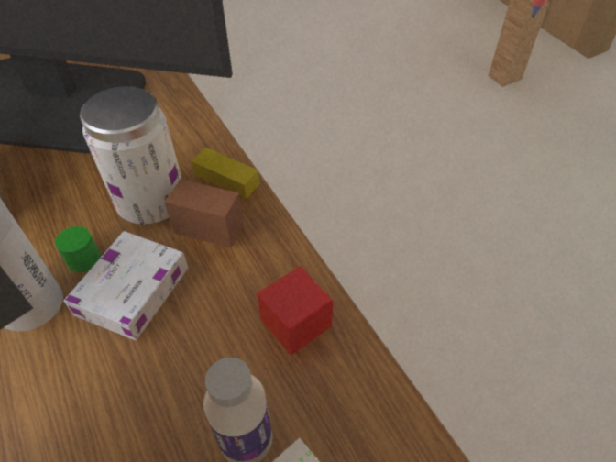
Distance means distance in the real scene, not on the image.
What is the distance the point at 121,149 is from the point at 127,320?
16.0 centimetres

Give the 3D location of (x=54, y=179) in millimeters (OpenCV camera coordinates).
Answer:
(-299, -61, 654)

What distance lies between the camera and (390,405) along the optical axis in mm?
471

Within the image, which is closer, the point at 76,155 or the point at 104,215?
the point at 104,215

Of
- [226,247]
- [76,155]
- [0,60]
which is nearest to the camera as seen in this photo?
[226,247]

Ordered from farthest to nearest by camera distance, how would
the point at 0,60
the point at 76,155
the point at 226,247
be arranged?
the point at 0,60 > the point at 76,155 > the point at 226,247

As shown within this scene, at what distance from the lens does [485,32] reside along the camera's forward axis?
2453mm

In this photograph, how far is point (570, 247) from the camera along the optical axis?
5.397 feet

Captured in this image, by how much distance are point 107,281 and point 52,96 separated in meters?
0.345

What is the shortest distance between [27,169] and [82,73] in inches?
7.17

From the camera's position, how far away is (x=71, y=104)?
2.392ft

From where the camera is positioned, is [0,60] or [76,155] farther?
[0,60]

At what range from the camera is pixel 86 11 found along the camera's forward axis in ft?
2.025

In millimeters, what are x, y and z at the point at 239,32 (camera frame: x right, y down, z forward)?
(-306, -899, 2439)

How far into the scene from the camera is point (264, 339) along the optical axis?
515 mm

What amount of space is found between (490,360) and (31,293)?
1.207m

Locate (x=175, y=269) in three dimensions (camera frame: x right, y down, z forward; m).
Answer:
(-0.132, 0.039, 0.544)

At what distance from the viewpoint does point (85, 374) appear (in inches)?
19.56

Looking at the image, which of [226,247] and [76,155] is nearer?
[226,247]

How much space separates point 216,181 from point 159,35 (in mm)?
178

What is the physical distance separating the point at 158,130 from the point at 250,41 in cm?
200.5

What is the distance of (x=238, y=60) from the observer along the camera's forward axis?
2297 mm

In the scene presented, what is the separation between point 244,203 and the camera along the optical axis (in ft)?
2.059
